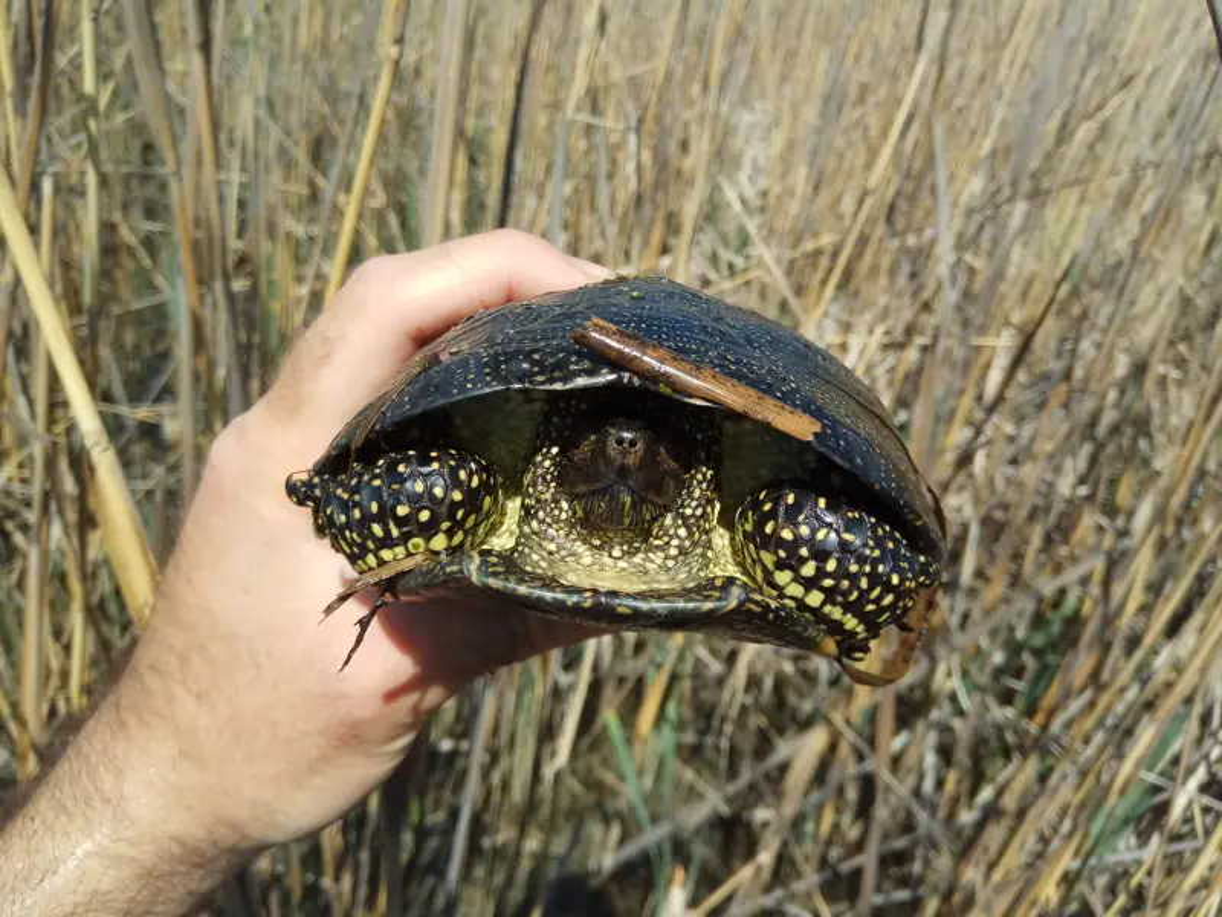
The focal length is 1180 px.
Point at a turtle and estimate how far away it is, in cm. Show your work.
Position in the image: (639, 474)
Edge pixels: (290, 474), (941, 511)
Size in the image = sqrt((941 - 290)^2 + (511 - 474)^2) = 652 px
Physical size: about 11.5 cm
Depth = focal length * physical size / size in the image = 1180 * 11.5 / 652 = 20.8 cm
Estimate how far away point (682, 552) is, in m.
0.22
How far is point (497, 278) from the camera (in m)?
0.25
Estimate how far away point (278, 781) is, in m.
0.23
